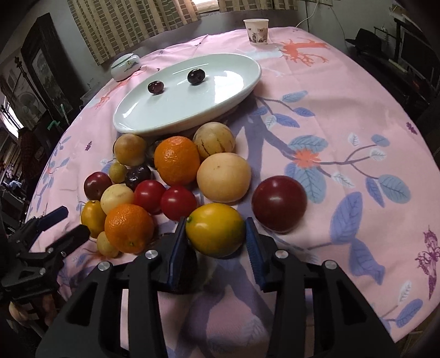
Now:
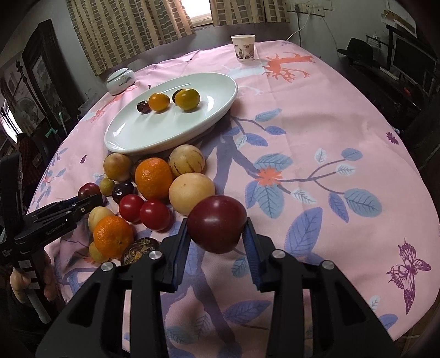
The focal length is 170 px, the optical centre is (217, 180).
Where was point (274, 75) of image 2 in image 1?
[293, 59]
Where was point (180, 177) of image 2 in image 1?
[210, 158]
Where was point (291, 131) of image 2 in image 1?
[319, 114]
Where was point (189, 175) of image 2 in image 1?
[221, 156]
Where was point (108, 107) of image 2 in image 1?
[113, 93]
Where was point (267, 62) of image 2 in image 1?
[282, 46]
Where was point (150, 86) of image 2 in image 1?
[159, 69]
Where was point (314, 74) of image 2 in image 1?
[332, 60]
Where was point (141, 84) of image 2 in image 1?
[148, 68]
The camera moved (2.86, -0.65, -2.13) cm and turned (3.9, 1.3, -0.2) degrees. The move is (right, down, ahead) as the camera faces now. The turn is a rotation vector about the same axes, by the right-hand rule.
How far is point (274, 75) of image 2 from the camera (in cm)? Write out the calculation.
Same point in image 1: (293, 59)
Lens distortion: too large to triangulate
Depth by eye ≈ 30.1 cm
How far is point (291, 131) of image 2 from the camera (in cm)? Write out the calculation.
Same point in image 1: (319, 114)
Lens distortion: too large to triangulate
Depth by eye ≈ 20.1 cm
